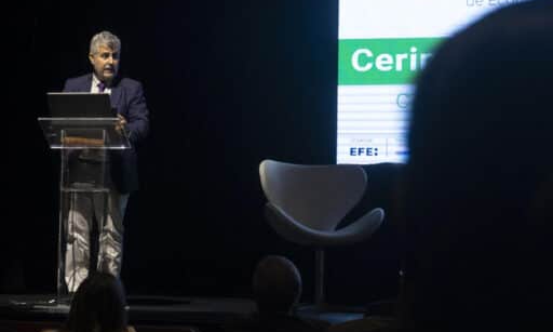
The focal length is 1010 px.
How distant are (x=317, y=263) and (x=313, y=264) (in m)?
0.92

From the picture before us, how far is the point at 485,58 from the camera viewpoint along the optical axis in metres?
0.71

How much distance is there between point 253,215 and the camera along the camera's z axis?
23.2ft

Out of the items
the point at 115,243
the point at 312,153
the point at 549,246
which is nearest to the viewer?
the point at 549,246

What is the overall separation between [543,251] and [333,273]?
6.17 m

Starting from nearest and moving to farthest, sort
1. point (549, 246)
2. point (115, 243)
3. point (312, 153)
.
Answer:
point (549, 246) < point (115, 243) < point (312, 153)

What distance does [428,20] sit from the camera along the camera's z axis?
6244 mm

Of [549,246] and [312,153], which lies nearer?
[549,246]

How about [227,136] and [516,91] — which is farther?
[227,136]

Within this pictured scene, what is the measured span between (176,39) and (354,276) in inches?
82.6

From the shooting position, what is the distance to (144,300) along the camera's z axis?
21.1 feet

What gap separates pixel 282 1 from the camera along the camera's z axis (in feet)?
23.1

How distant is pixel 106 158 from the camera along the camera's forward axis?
5.43m

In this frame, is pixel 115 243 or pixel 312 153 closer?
pixel 115 243

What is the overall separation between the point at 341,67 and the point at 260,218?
1.29 metres

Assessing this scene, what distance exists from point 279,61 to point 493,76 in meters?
6.37

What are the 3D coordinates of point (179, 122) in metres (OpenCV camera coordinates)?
(-0.69, -0.31, 7.20)

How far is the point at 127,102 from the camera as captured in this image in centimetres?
574

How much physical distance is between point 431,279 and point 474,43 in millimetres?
171

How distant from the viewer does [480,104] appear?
71 cm

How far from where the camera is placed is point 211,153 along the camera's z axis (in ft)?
23.4

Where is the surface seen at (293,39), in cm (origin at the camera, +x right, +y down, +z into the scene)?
(12, -87, 702)

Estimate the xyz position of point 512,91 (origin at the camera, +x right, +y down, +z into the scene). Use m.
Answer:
(0.17, -0.05, 0.70)
